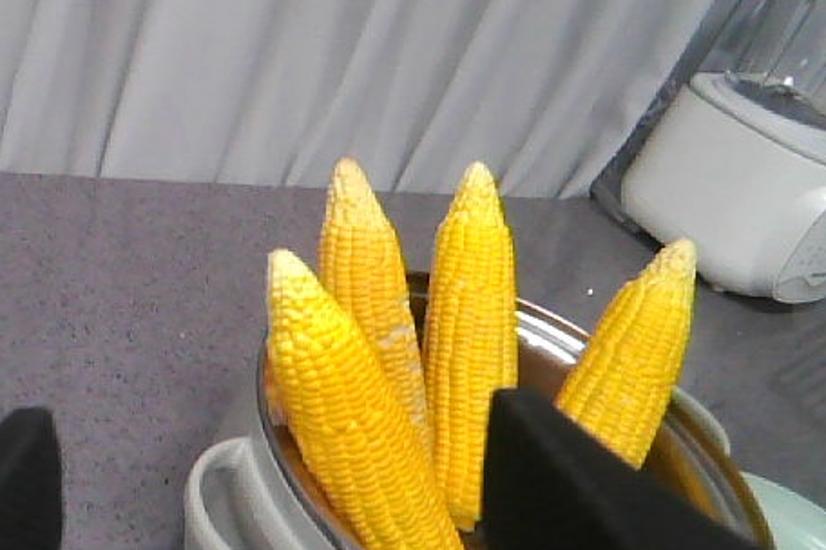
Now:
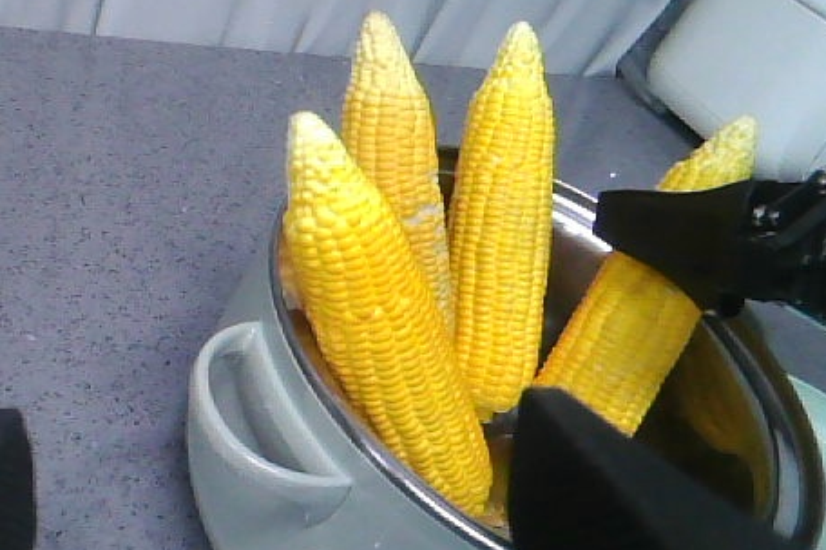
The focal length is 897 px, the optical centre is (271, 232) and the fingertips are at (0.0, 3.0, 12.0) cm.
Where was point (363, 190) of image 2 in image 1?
[335, 316]
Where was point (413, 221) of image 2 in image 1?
[387, 341]
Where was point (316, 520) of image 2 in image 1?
out of view
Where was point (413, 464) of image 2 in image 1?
out of view
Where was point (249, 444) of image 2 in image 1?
out of view
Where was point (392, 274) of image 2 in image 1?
[364, 390]
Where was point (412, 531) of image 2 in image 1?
out of view
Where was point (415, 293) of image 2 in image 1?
[386, 407]
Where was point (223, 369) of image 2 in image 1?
[215, 483]
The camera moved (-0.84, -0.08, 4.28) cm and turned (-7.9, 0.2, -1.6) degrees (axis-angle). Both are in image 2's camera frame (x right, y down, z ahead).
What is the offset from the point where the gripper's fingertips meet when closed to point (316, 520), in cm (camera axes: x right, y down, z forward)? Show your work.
Match in image 1: out of view, so can't triangulate
Depth ~ 31.2 cm
Right of the camera = (x - centre x) * depth / focal length = (316 - 271) * 31.2 / 897 = 1.6 cm
Down from the camera = (y - centre y) * depth / focal length = (520 - 232) * 31.2 / 897 = 10.0 cm
From the fingertips = (right, down, depth) - fingertips = (1.6, 10.0, 31.2) - (0.0, 3.0, 12.0) = (1.6, 7.0, 19.2) cm
Would closing now pinch that exact spot? no
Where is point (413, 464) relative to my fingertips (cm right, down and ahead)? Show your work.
Match in image 1: out of view, so can't triangulate
Depth ~ 33.7 cm
Right of the camera = (x - centre x) * depth / focal length = (413 - 271) * 33.7 / 897 = 5.3 cm
Down from the camera = (y - centre y) * depth / focal length = (464 - 232) * 33.7 / 897 = 8.7 cm
From the fingertips = (right, down, depth) - fingertips = (5.3, 8.7, 33.7) - (0.0, 3.0, 12.0) = (5.3, 5.7, 21.7) cm
Would closing now pinch that exact spot? no
